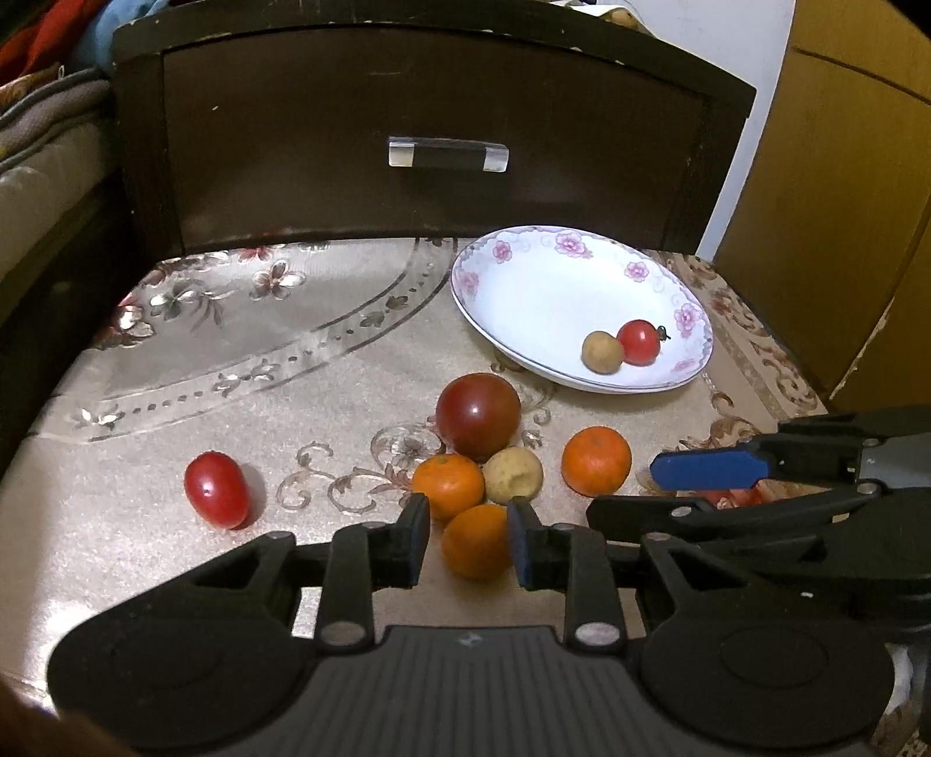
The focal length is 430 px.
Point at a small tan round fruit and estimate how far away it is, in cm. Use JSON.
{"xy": [603, 351], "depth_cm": 24.5}
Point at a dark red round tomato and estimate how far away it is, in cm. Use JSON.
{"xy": [479, 415], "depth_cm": 19.4}
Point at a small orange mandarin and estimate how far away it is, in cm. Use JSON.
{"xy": [448, 485], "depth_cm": 18.0}
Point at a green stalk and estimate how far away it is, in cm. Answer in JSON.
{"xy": [663, 333], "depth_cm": 25.5}
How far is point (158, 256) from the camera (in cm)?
29.4
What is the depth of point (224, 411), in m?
0.212
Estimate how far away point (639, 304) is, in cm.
31.1
